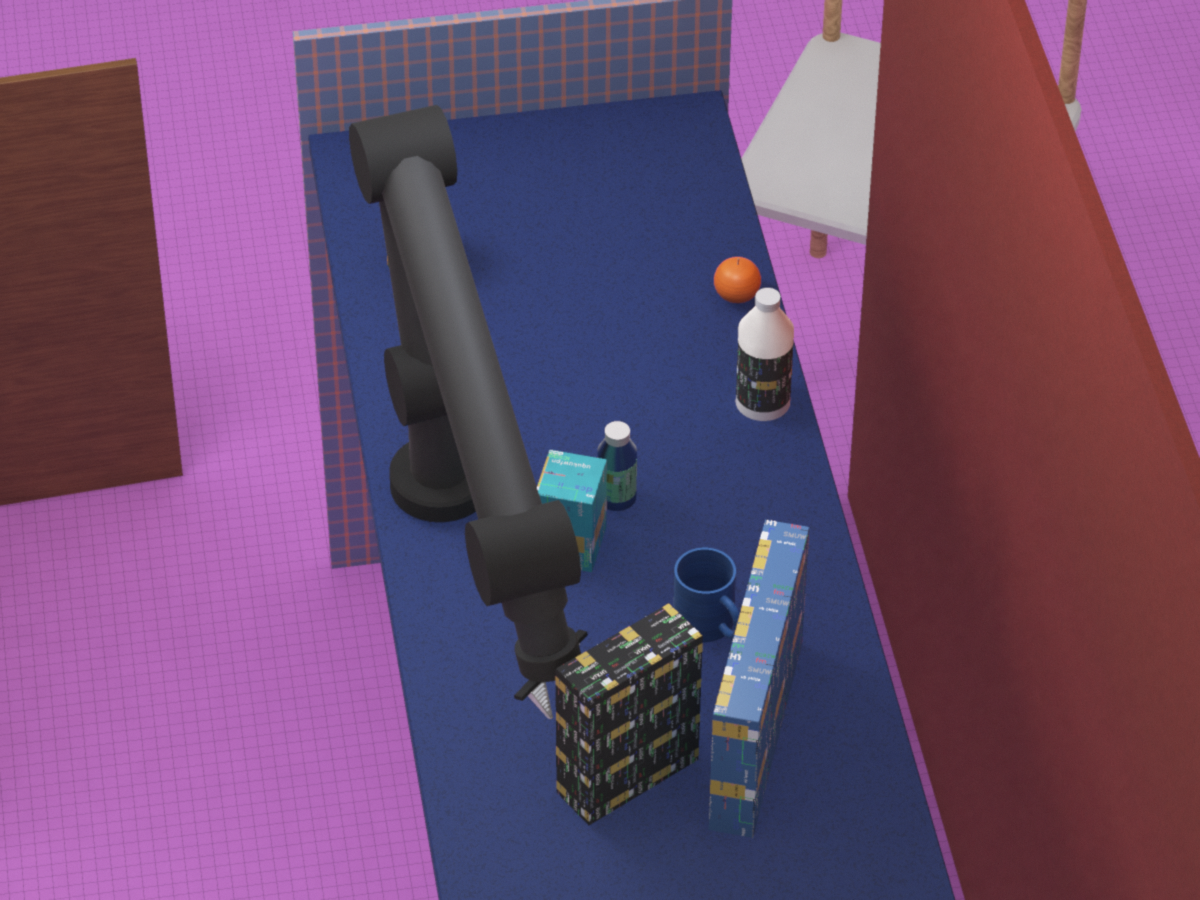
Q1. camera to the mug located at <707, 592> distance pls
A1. Depth: 4.44 m.

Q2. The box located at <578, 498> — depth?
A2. It's roughly 4.50 m from the lens.

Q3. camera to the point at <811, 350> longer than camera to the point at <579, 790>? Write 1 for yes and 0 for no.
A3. 1

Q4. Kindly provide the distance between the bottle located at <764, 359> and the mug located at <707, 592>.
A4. Close to 0.37 m.

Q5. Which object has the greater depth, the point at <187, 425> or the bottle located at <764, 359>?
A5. The point at <187, 425> is the more distant one.

